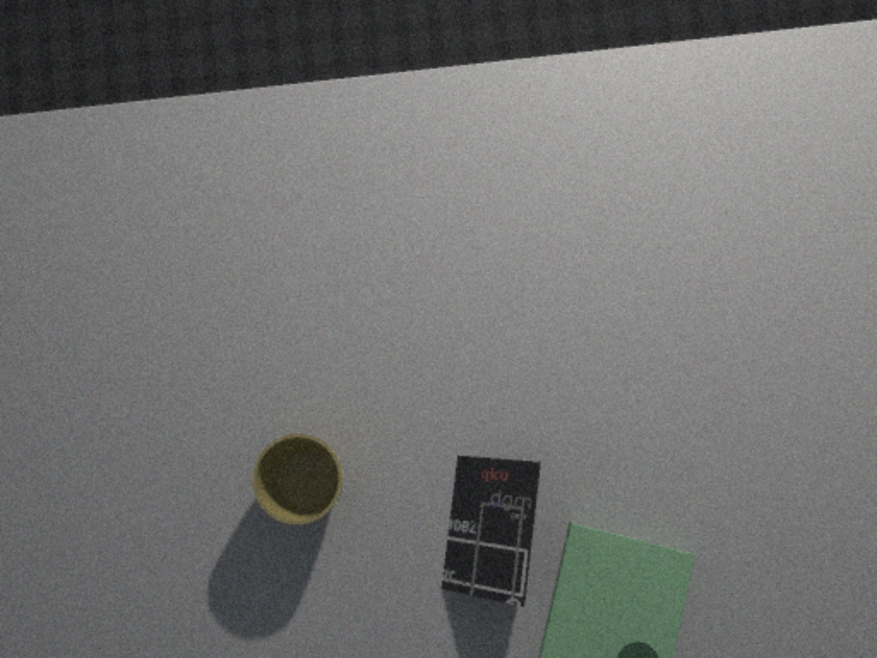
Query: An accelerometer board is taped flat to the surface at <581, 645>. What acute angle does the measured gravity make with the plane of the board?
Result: About 90°.
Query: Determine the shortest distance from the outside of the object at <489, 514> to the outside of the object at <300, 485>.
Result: About 7.3 cm.
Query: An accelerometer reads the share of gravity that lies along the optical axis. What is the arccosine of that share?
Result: About 9°.
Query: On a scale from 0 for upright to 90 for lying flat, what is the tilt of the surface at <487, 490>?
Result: About 43°.
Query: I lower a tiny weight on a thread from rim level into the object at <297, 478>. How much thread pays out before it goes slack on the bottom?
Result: About 4.2 cm.
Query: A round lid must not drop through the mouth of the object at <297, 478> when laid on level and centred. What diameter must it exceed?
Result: About 5.1 cm.
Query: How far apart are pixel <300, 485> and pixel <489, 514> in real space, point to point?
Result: About 12.5 cm.
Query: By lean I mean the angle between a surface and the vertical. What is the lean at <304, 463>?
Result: About 89°.
